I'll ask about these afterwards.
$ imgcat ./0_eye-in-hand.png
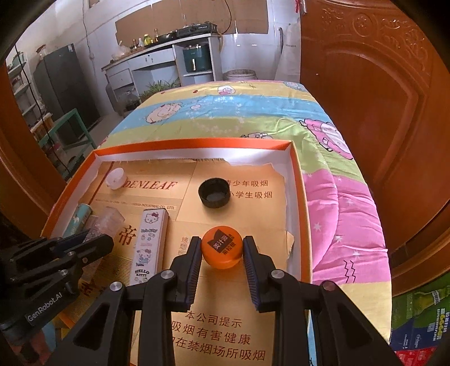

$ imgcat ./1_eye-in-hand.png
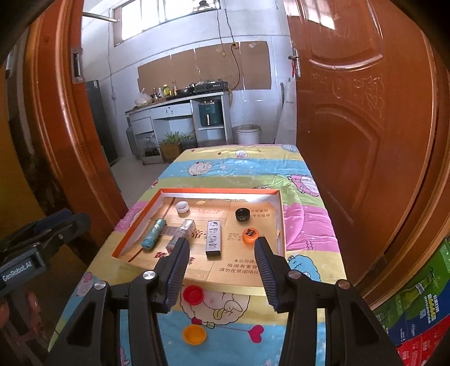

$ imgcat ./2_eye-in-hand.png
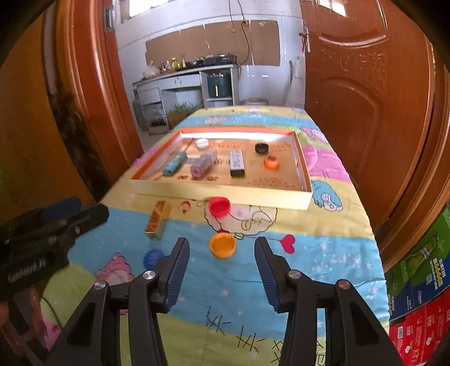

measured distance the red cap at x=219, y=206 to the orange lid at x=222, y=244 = 0.06 meters
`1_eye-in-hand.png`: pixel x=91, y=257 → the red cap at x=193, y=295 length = 0.29 meters
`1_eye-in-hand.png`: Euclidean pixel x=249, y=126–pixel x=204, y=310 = 1.99 meters
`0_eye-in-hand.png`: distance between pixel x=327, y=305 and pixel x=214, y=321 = 0.08 meters
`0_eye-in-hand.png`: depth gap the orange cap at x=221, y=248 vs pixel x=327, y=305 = 0.06 meters
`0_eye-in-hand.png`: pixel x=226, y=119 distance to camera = 0.28 meters
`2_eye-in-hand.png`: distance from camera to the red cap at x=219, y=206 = 0.25 meters
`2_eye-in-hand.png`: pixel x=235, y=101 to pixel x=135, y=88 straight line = 1.66 meters
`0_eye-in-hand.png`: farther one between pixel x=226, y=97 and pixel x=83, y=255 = pixel x=226, y=97
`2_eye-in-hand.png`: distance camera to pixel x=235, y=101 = 1.68 meters
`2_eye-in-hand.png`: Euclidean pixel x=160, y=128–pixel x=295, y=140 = 2.02 meters
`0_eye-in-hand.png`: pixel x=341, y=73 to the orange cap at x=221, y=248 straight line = 0.69 meters
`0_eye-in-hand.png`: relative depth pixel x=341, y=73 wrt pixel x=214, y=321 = 0.29 meters
